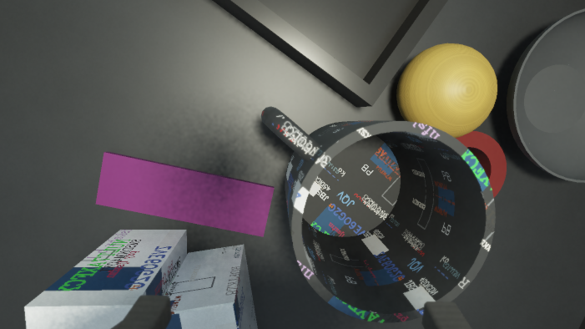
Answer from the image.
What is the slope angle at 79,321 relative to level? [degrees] 0
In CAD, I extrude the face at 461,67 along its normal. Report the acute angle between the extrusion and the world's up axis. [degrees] 25
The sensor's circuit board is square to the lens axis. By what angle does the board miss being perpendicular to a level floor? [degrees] 82
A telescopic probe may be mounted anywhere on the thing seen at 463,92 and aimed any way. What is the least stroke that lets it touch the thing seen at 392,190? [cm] 0.9
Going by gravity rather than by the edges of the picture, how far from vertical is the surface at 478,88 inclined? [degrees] 78
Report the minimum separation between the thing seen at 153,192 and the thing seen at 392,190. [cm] 0.6
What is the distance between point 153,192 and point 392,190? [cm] 16.2
